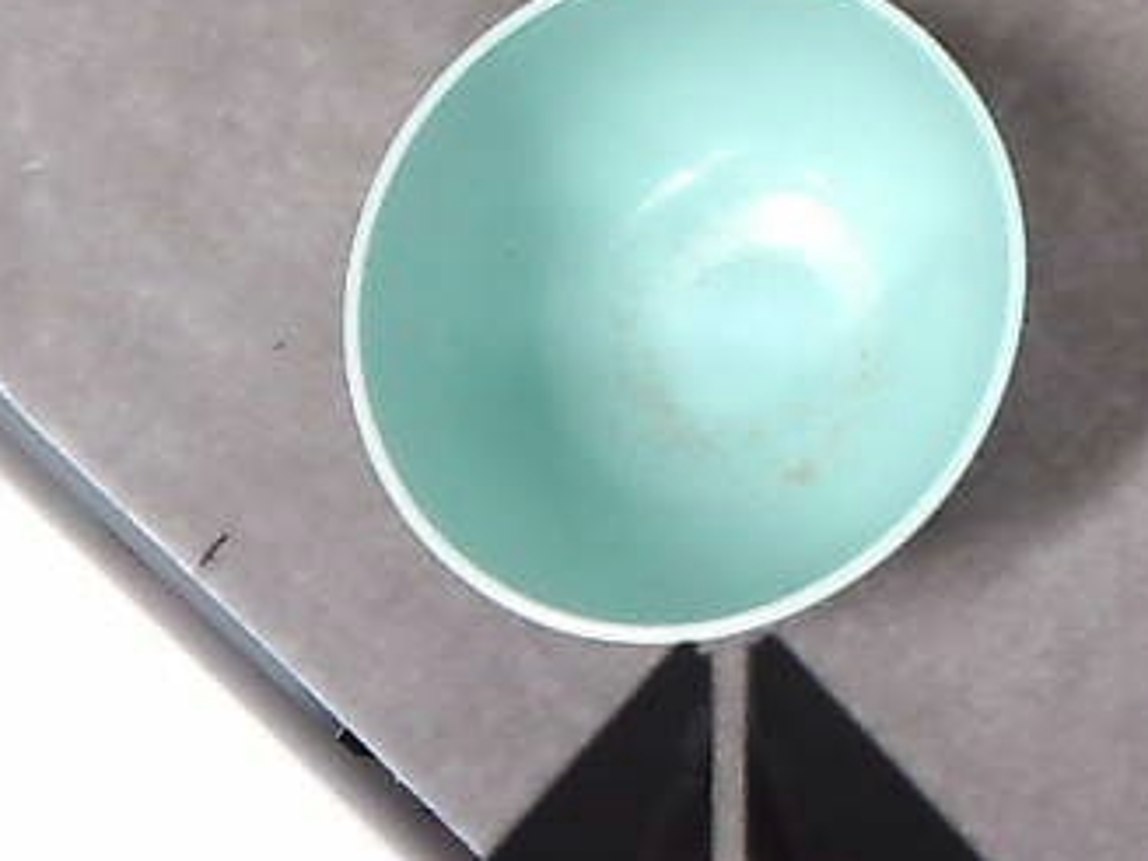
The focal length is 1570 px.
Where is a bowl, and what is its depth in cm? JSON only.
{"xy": [684, 288], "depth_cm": 32.0}
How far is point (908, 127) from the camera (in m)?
0.291
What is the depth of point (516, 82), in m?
0.289
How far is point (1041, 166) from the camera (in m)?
0.310
